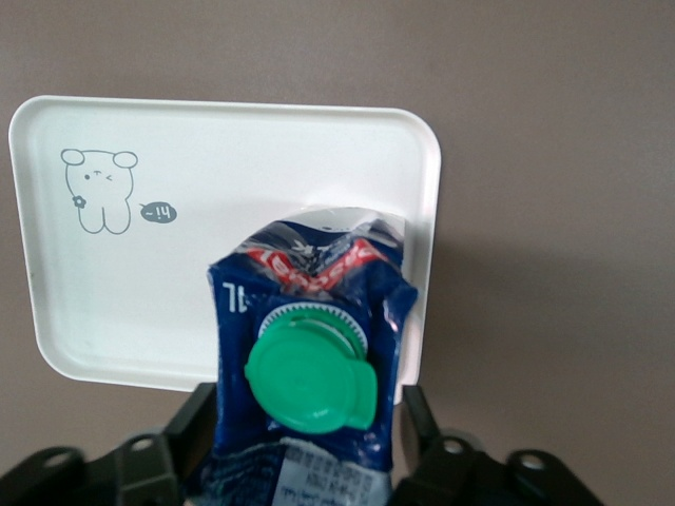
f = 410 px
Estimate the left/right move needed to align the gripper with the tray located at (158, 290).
Left: 13.2cm.

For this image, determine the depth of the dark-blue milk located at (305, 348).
11.3cm.

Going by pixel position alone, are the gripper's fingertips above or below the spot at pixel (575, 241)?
Below.

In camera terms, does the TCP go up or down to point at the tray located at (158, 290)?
Up.

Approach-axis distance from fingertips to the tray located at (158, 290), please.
16.3cm.

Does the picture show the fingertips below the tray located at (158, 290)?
Yes.

